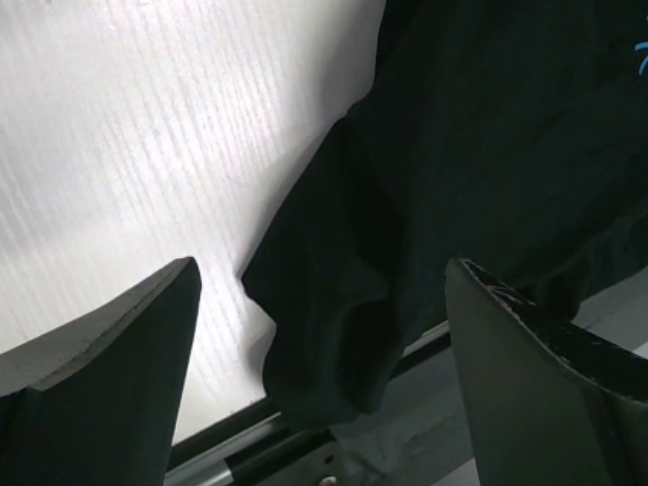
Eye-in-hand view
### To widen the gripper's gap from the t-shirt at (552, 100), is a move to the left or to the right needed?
left

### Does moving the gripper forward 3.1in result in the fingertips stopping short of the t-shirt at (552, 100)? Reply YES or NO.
YES

